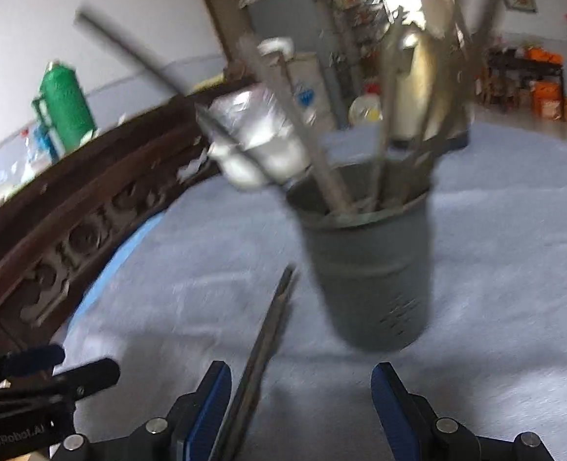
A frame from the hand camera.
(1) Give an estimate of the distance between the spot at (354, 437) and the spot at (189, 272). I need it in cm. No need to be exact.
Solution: About 25 cm.
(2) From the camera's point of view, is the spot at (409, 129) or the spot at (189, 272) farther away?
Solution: The spot at (409, 129).
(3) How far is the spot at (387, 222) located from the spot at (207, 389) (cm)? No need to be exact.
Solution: About 10 cm.
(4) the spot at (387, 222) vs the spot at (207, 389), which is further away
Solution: The spot at (387, 222).
